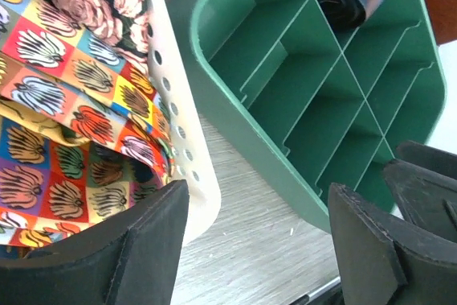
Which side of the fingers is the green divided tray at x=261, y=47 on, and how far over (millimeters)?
3 millimeters to the right.
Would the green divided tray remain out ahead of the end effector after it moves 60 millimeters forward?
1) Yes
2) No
1) Yes
